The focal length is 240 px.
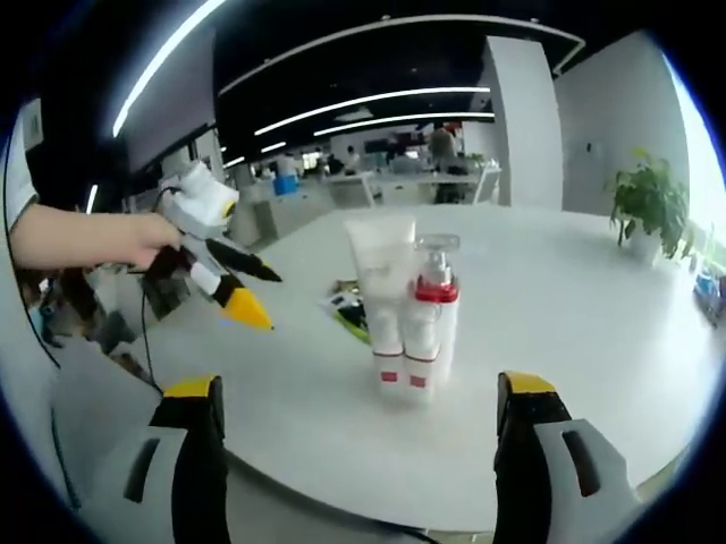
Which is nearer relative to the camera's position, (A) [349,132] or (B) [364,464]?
(B) [364,464]

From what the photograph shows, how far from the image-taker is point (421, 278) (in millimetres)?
203

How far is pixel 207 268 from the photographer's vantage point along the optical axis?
0.666 ft

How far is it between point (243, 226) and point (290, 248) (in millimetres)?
3142

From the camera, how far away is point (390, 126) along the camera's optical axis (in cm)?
403.1

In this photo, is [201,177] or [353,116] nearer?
[201,177]

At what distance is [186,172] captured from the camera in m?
0.193

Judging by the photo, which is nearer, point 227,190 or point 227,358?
point 227,190

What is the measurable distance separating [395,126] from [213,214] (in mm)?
4781

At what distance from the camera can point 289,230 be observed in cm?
305.2

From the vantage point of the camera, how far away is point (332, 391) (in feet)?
0.858

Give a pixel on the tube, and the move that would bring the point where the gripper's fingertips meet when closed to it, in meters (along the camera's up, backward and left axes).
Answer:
[381, 296], offset (0.034, -0.089, -0.009)

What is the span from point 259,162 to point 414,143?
3.240m

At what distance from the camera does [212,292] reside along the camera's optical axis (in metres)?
0.204

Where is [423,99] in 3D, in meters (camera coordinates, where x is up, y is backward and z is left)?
(3.267, -3.530, -1.209)

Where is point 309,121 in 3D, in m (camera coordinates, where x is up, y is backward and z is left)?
(3.042, -4.072, 1.005)

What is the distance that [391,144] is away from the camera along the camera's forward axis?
421.0cm

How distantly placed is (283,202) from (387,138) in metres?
2.630
